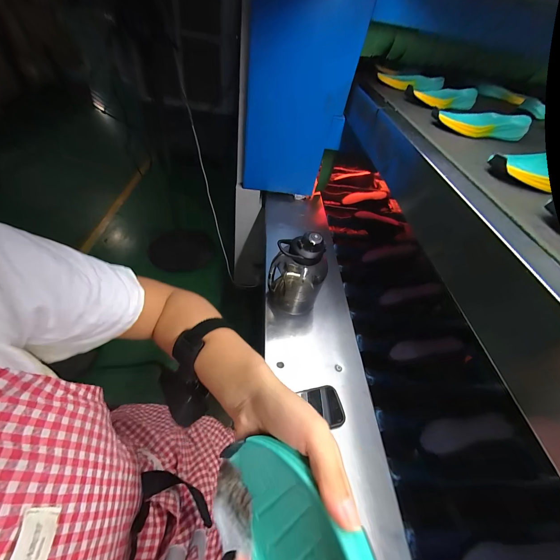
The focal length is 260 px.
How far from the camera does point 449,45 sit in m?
0.78

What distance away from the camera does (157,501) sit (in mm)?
334

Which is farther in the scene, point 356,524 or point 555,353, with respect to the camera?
point 555,353

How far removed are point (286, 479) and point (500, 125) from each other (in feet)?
2.56

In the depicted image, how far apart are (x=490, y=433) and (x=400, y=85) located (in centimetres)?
102.8

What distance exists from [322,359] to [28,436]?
532 millimetres

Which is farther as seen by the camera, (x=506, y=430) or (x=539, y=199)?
(x=506, y=430)

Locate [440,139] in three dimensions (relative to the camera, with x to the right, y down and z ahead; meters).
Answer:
(0.375, -0.328, 0.598)

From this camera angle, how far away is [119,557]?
8.82 inches

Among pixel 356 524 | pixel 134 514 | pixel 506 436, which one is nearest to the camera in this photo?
pixel 356 524

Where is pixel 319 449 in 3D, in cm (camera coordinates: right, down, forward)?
(2.6, 11.3, 17.3)

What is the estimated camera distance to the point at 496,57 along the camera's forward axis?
0.86m

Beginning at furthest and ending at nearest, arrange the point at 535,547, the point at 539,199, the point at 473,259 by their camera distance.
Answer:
the point at 473,259
the point at 535,547
the point at 539,199

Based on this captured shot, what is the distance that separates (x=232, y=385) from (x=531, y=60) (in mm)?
1439

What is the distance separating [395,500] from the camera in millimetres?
471

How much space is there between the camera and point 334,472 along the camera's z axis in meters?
0.17

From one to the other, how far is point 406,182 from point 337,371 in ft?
1.98

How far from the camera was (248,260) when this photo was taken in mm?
1363

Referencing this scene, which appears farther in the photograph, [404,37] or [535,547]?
[404,37]

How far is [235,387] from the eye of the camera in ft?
0.73

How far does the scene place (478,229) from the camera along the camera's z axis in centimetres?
61.0

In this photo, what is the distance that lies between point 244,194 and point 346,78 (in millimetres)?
554

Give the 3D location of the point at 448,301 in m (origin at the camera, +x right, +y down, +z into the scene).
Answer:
(0.522, 0.067, 0.805)
